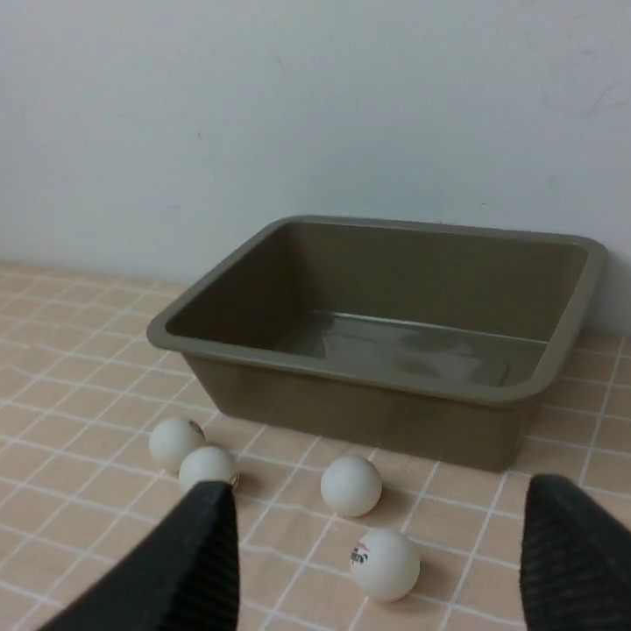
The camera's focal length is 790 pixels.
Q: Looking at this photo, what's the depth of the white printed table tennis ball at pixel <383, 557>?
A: Depth: 45 cm.
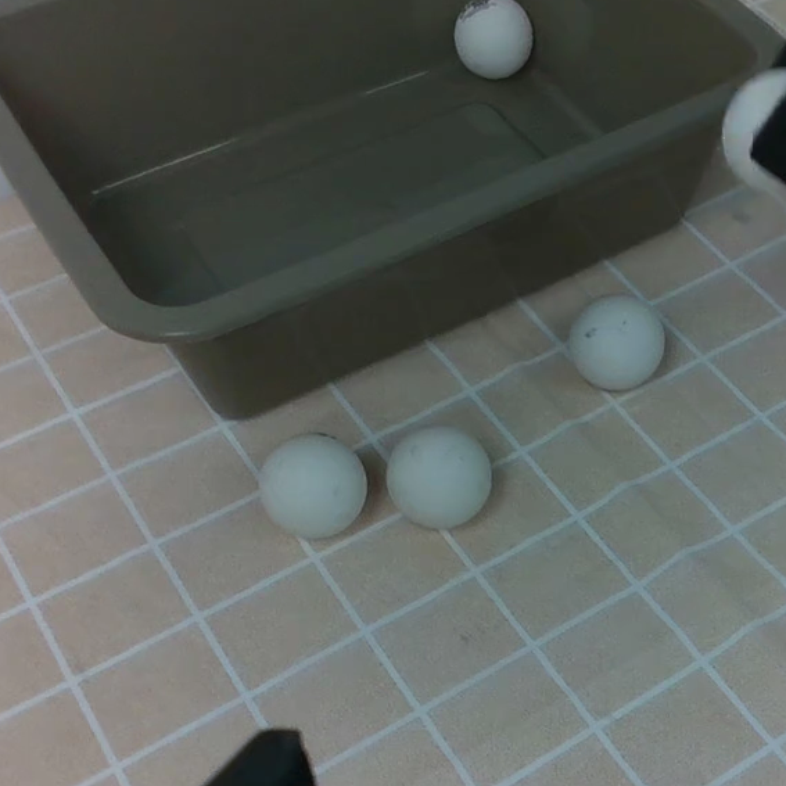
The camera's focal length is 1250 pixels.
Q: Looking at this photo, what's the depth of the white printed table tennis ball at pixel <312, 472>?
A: Depth: 46 cm.
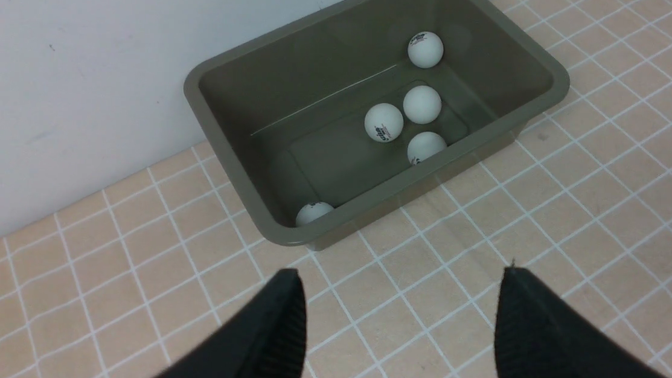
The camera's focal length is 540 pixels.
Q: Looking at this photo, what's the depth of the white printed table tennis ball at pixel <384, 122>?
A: Depth: 54 cm.
